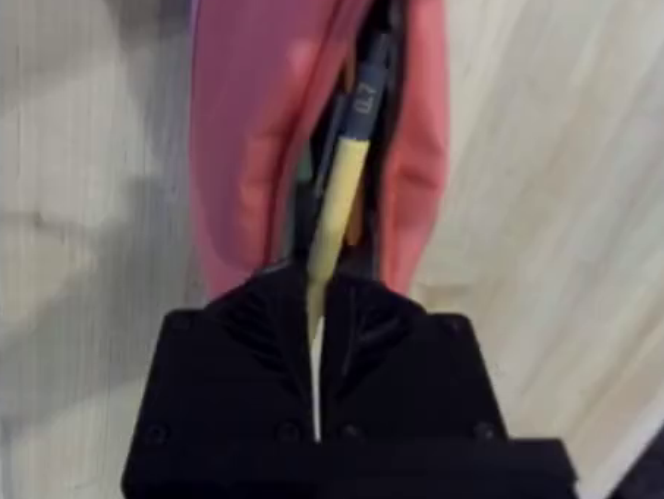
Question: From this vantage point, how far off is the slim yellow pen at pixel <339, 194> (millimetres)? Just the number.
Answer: 182

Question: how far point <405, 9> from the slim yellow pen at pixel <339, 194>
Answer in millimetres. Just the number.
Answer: 67

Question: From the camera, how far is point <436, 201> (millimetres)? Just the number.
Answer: 223

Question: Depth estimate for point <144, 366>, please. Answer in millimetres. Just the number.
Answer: 318

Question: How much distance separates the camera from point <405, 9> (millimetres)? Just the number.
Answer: 182

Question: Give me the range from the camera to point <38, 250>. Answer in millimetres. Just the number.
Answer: 263

